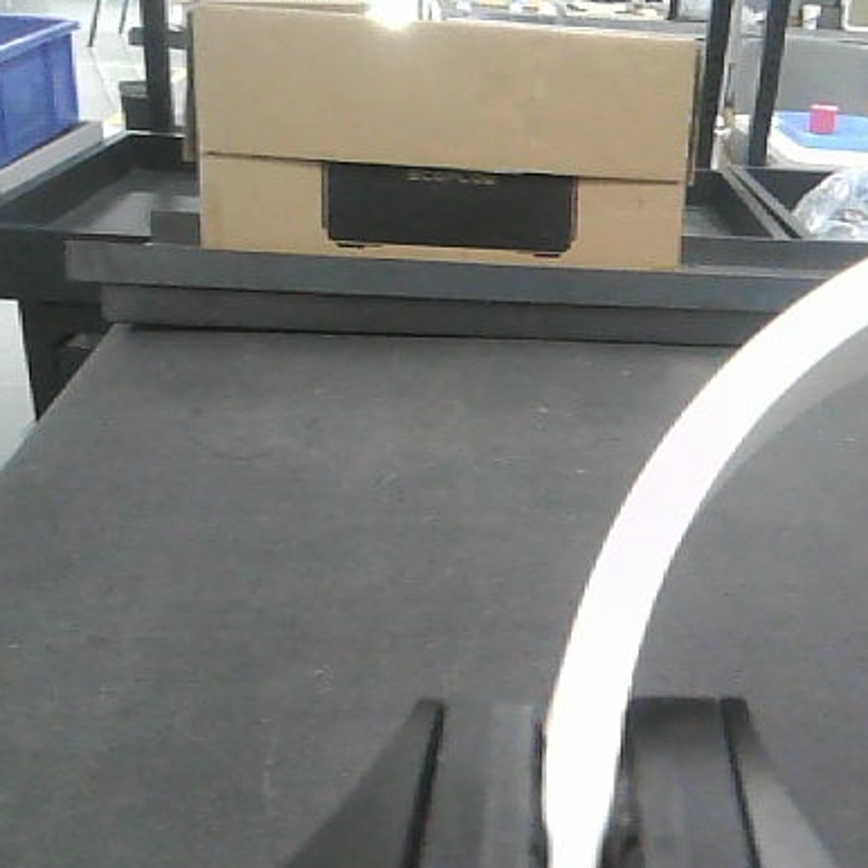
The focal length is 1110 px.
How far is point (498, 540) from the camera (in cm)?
76.0
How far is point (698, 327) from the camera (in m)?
1.11
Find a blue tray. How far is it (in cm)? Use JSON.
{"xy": [857, 133], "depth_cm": 245.2}
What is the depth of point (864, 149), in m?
2.37
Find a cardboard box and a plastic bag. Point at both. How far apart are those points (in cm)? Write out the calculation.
Cardboard box: at (477, 140), depth ≈ 104.5 cm
Plastic bag: at (857, 203), depth ≈ 183.9 cm
Gap in the image plane ≈ 58.4 cm
Depth gap = 183.9 - 104.5 = 79.4 cm
Straight-line distance = √(gap in the image plane² + depth gap²) = √(58.4² + 79.4²) = 98.6 cm
